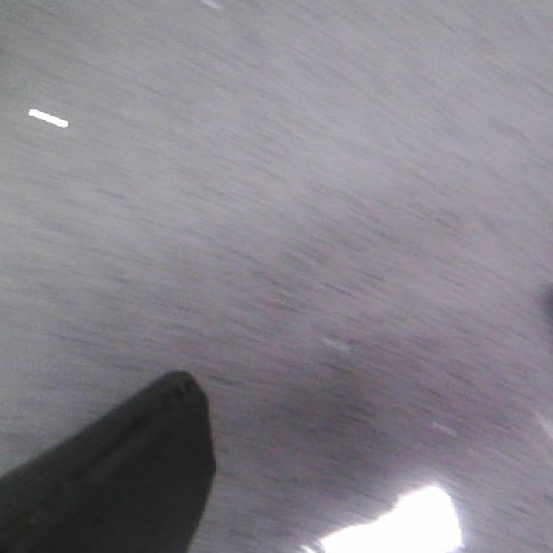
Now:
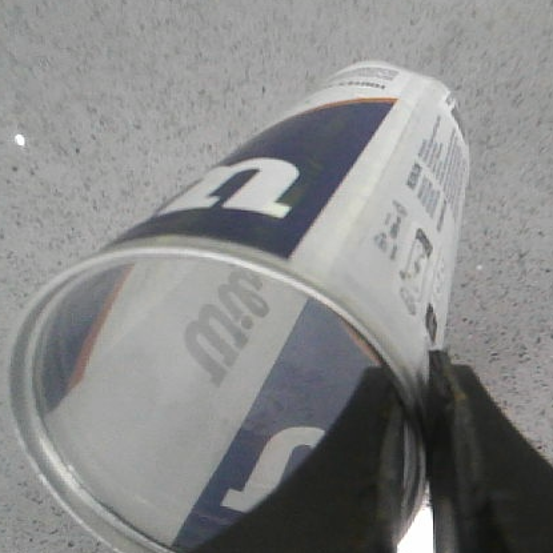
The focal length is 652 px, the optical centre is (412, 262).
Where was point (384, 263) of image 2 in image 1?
moved
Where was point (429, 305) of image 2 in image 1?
moved
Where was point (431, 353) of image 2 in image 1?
moved
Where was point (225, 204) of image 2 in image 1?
moved
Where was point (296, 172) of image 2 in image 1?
moved
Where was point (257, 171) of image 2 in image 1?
moved
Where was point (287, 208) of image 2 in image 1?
moved
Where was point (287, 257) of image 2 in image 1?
moved
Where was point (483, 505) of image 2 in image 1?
on the gripper
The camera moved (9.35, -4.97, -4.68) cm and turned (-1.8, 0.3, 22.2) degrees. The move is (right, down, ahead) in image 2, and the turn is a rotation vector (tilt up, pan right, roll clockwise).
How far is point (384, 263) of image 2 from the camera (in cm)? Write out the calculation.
Match in image 1: it moved, so can't triangulate
Depth ≈ 12.7 cm
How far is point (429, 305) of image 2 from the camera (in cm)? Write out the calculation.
Match in image 1: it moved, so can't triangulate
Depth ≈ 14.0 cm
